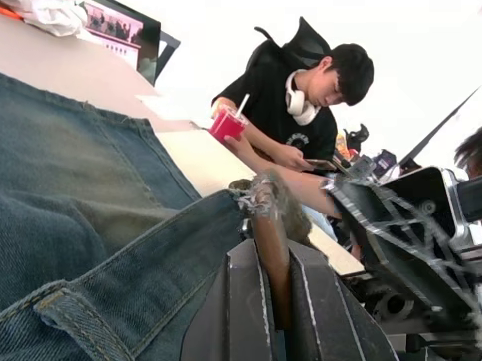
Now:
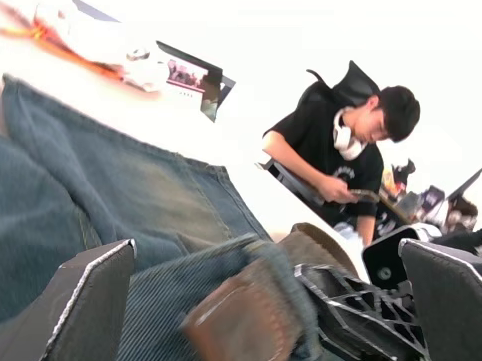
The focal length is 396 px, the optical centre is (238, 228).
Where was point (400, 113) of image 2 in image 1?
[354, 73]
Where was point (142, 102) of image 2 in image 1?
[51, 48]
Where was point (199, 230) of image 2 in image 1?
[107, 192]
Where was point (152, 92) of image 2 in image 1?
[65, 38]
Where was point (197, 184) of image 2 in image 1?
[113, 140]
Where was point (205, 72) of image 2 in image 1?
[140, 25]
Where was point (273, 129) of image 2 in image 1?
[222, 95]
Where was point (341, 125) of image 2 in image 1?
[294, 88]
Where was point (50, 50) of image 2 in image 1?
out of view
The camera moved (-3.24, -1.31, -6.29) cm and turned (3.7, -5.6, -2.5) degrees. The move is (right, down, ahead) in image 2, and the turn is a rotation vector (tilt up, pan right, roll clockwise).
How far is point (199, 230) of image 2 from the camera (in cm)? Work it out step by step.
Match in image 1: (107, 192)
Lens distortion: small
With the camera's turn undone = (107, 192) rotated by (-3.7, 5.6, 2.5) degrees = (150, 214)
Shift in x = 150 - 199 = -49 px
Pixels from centre = 150 - 238 = -88 px
Depth = (focal length × move right - pixels from centre × move ahead) / shift = (396 × (-3.24) - (-88) × (-6.29)) / (-49) = (-1283.04 - 553.52) / (-49) = -1836.56 / (-49) = 37.5 cm
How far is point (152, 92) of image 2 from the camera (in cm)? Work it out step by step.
Match in image 1: (65, 38)
Lens distortion: small
With the camera's turn undone = (65, 38) rotated by (-3.7, 5.6, 2.5) degrees = (121, 69)
Shift in x = 121 - 152 = -31 px
Pixels from centre = 121 - 238 = -117 px
Depth = (focal length × move right - pixels from centre × move ahead) / shift = (396 × (-3.24) - (-117) × (-6.29)) / (-31) = (-1283.04 - 735.93) / (-31) = -2018.97 / (-31) = 65.1 cm
